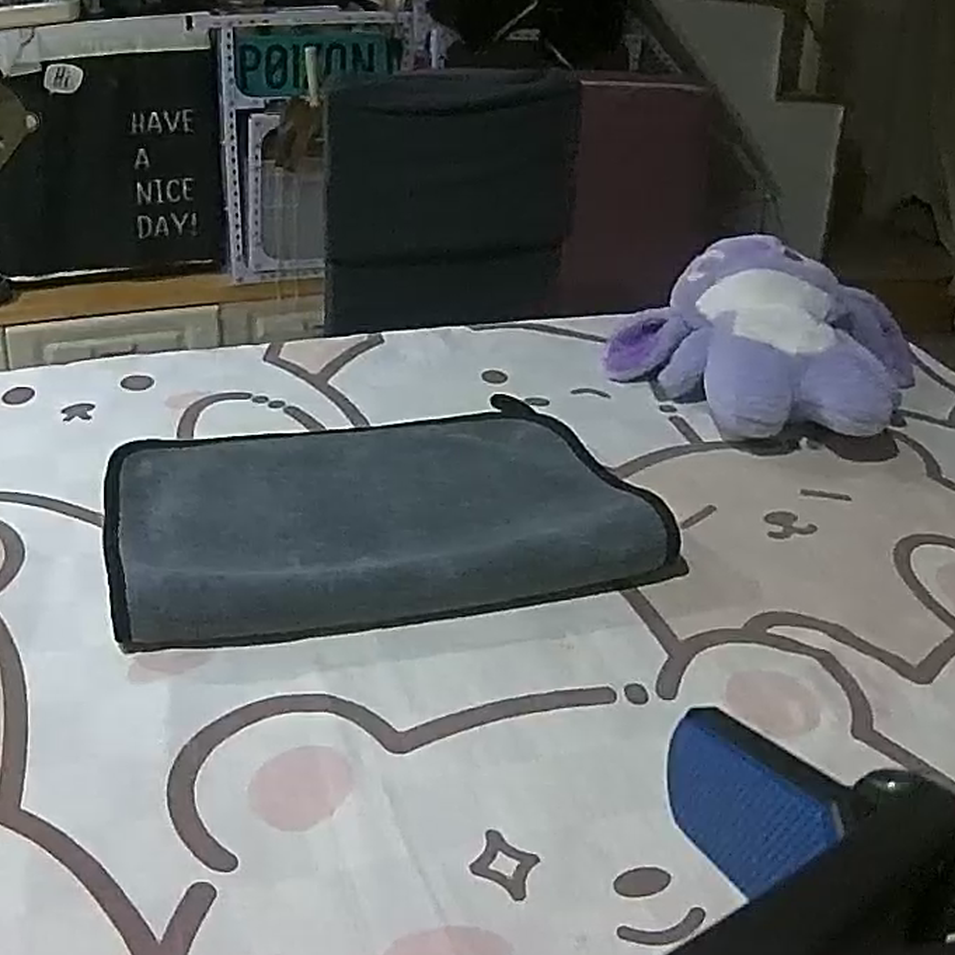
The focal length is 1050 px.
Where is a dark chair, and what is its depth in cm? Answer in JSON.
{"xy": [443, 201], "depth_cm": 145.1}
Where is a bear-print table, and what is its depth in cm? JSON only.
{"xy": [327, 825], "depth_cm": 41.9}
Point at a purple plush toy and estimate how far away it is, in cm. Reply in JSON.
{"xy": [766, 341], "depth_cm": 68.6}
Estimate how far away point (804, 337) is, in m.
0.691
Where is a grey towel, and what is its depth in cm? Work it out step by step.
Location: (380, 523)
Endpoints: (104, 554), (644, 488)
Size in pixels = sqrt((644 - 104)^2 + (554 - 488)^2) = 544 px
Physical size ≈ 31.0 cm
Distance from the camera = focal length * physical size / size in pixels = 1050 * 31.0 / 544 = 59.8 cm
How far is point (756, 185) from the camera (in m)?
2.489
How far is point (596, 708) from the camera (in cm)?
47.7
